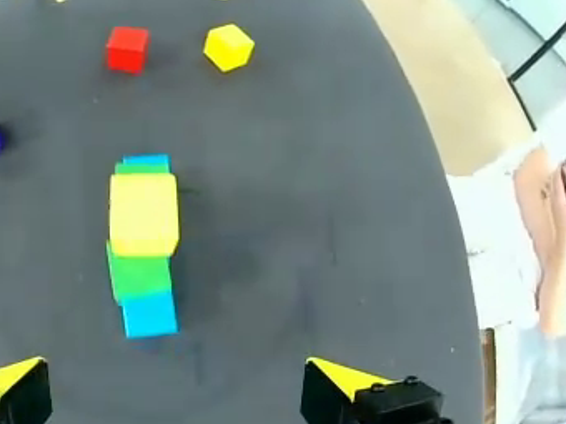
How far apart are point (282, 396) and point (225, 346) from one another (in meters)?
0.056

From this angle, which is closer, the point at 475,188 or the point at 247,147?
the point at 247,147

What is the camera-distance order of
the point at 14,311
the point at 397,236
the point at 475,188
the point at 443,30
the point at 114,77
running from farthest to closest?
the point at 443,30 → the point at 475,188 → the point at 397,236 → the point at 114,77 → the point at 14,311

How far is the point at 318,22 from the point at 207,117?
23.7cm

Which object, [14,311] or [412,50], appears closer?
[14,311]

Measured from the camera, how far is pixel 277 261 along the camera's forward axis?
25.9 centimetres

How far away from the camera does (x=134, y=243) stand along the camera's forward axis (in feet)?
0.464

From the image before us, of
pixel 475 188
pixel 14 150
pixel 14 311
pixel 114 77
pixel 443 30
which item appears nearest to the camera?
pixel 14 311

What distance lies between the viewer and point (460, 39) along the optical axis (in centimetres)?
267.4

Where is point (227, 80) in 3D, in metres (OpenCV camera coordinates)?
(-0.046, -0.122, 0.309)

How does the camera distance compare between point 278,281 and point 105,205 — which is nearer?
point 105,205

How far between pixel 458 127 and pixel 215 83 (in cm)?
207.3

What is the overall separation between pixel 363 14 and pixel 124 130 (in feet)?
1.349

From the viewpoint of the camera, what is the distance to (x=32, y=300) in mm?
179

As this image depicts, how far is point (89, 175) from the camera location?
22.6 cm

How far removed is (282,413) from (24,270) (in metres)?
0.205

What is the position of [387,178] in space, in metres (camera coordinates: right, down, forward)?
(0.104, -0.033, 0.339)

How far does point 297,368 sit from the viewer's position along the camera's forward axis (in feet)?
0.771

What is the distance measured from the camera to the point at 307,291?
25.9cm

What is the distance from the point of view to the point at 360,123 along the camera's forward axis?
0.354 metres

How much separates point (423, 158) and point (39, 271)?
38.5cm

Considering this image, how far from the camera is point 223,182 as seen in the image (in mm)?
266

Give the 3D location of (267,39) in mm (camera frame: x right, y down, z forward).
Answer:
(-7, -189, 355)
